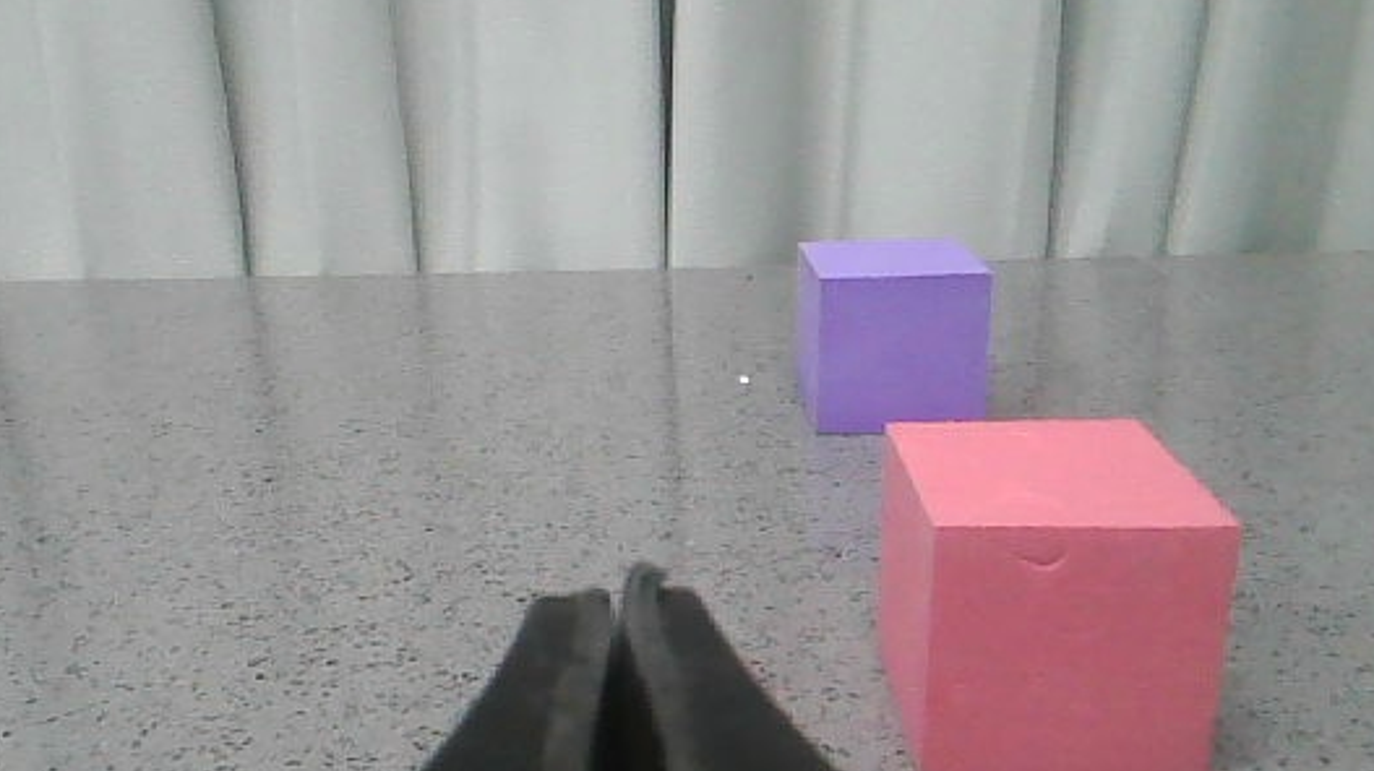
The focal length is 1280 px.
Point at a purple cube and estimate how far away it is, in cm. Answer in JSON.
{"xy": [890, 313], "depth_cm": 45.2}
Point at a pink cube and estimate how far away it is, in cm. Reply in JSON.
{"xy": [1059, 556], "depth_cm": 25.7}
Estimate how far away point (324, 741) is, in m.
0.299
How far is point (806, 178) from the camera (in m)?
0.698
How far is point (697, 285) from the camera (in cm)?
68.5
